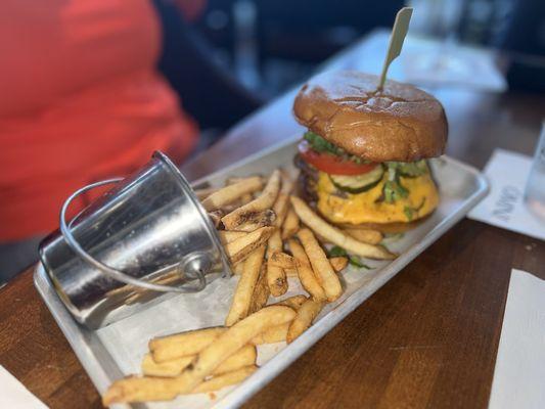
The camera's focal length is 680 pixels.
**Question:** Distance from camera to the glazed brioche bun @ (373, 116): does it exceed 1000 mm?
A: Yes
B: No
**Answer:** B

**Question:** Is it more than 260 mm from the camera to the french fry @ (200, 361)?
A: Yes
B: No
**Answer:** A

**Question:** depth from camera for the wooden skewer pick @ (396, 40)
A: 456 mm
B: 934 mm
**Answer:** A

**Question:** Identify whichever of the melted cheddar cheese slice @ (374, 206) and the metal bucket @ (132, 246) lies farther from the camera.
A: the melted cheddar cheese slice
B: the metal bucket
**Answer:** A

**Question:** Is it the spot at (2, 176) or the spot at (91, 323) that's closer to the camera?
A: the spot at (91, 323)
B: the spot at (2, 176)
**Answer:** A

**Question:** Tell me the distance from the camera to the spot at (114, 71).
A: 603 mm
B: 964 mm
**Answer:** A

